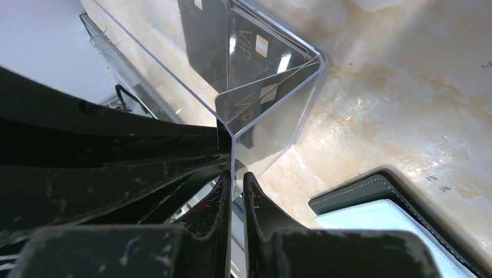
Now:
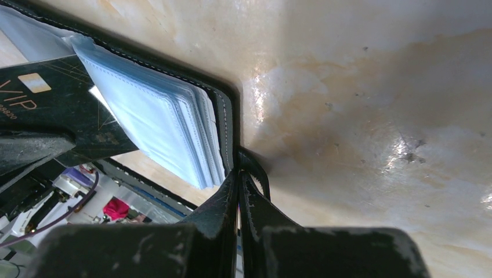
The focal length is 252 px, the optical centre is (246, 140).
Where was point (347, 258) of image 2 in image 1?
on the gripper
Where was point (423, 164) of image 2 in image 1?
out of view
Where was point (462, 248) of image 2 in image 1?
out of view
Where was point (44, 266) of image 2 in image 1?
on the gripper
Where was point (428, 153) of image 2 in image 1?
out of view
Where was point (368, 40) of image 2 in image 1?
out of view
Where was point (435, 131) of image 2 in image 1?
out of view
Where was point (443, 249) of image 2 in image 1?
out of view
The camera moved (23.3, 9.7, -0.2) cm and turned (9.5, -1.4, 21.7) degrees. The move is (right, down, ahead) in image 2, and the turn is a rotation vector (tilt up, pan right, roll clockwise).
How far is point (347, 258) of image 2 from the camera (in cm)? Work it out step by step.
Match in image 1: it moves with the camera, so can't triangulate
Estimated depth ≈ 3.1 cm
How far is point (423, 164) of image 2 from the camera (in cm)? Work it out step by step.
Match in image 1: out of view, so can't triangulate
Estimated depth ≈ 7.4 cm
